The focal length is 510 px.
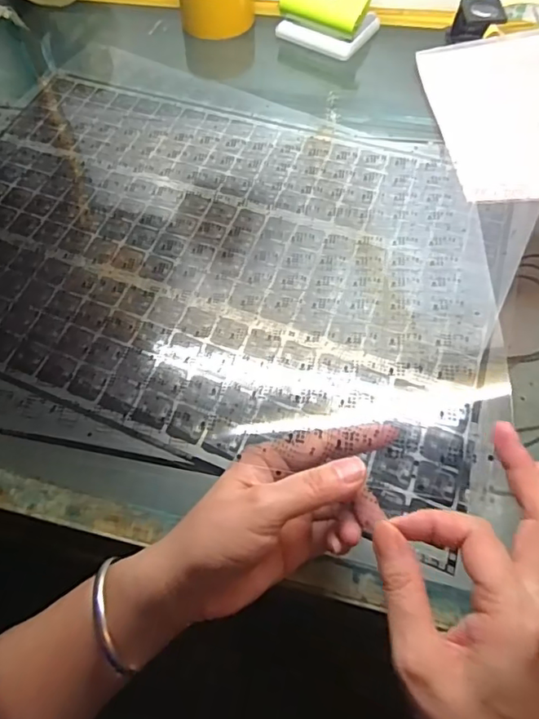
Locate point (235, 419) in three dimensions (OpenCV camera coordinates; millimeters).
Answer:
(-26, 40, 366)

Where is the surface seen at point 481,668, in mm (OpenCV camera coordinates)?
(87, 127, 246)

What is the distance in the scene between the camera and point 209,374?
37.8 centimetres

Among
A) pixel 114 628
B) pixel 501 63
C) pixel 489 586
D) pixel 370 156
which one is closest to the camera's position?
pixel 489 586

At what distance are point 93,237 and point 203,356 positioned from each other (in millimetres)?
160

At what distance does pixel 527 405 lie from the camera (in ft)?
1.863

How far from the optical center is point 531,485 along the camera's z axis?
280mm

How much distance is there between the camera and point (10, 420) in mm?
349

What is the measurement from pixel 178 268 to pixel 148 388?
0.112 meters

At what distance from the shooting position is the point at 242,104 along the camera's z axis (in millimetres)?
521

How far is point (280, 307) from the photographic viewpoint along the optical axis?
1.295 feet

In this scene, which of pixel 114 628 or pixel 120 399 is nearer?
pixel 114 628

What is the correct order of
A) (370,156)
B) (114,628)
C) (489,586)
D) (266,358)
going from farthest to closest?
(370,156) → (266,358) → (114,628) → (489,586)

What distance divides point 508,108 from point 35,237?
1.619 ft

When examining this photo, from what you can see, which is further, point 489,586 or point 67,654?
point 67,654

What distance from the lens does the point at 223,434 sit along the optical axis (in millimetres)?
360

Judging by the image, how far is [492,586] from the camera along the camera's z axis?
0.836ft

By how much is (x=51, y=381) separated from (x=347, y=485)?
225 mm

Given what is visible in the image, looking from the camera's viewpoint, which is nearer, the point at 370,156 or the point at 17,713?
the point at 17,713

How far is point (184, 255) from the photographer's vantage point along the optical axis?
42.6cm

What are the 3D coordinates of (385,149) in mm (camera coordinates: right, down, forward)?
(112, -207, 489)

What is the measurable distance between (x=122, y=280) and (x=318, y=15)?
39.5 centimetres
